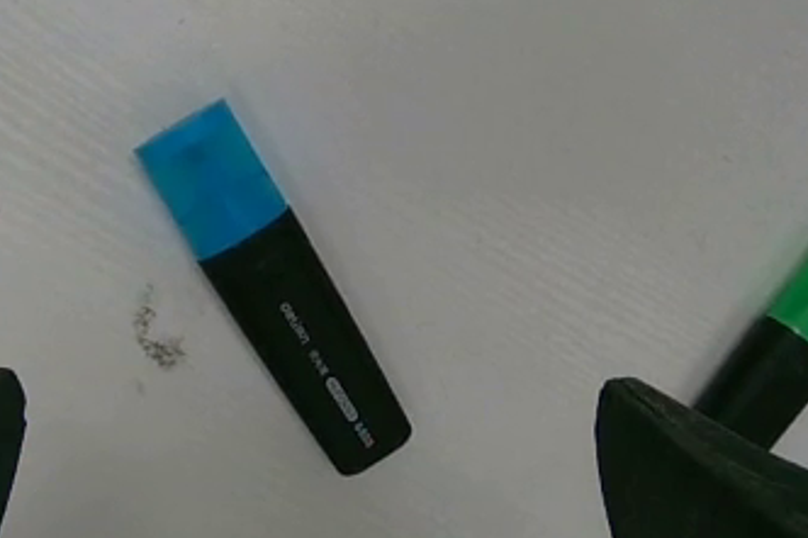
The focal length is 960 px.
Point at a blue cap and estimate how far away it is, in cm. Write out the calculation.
Location: (205, 169)
Endpoints: (177, 123), (246, 237)
Span in pixels = √((246 − 177)² + (237 − 123)²) = 133 px
Actual span ≈ 3.2 cm
Depth = focal length × actual span / span in pixels = 960 × 3.2 / 133 = 23.1 cm
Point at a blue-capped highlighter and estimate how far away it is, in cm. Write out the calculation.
Location: (254, 249)
Endpoints: (178, 126), (380, 458)
Span in pixels = √((380 − 178)² + (458 − 126)²) = 389 px
Actual span ≈ 10.3 cm
Depth = focal length × actual span / span in pixels = 960 × 10.3 / 389 = 25.4 cm
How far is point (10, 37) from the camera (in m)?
0.232
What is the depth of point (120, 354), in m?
0.250
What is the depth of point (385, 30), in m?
0.250
